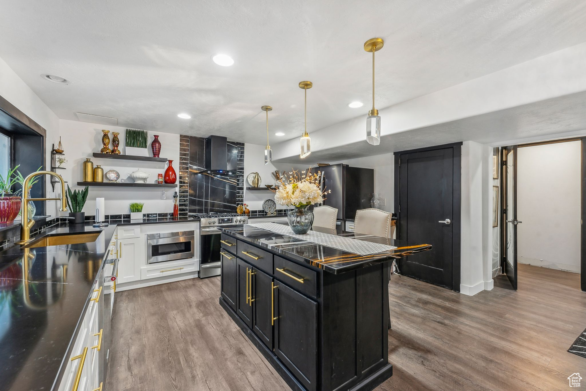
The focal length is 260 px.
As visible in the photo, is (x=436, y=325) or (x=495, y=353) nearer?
(x=495, y=353)

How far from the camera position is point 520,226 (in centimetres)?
494

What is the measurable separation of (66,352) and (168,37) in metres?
1.86

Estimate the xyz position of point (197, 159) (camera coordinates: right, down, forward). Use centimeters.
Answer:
(-174, -65, 479)

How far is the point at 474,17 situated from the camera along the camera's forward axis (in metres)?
1.54

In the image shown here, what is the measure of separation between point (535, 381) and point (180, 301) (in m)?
3.32

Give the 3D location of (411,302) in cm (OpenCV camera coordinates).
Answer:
(140, 126, 313)

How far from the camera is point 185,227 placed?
13.3ft

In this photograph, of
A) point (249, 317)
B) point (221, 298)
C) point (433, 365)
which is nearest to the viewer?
point (433, 365)

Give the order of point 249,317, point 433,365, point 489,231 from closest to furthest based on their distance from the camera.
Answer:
point 433,365, point 249,317, point 489,231

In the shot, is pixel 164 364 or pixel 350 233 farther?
pixel 350 233

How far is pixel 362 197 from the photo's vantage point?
15.7ft

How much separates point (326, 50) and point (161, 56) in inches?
49.0

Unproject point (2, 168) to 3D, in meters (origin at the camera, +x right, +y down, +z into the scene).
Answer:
(-2.96, -0.28, 2.70)

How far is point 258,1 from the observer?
1453mm

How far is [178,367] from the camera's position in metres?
1.99

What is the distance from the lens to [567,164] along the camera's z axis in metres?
4.42

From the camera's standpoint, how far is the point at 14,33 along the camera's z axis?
5.60ft

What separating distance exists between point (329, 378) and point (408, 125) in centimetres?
251

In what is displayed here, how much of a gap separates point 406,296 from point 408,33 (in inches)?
113

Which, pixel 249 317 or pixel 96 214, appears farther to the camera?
pixel 96 214

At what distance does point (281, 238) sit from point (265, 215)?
2987 millimetres

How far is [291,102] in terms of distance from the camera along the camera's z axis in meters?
2.99
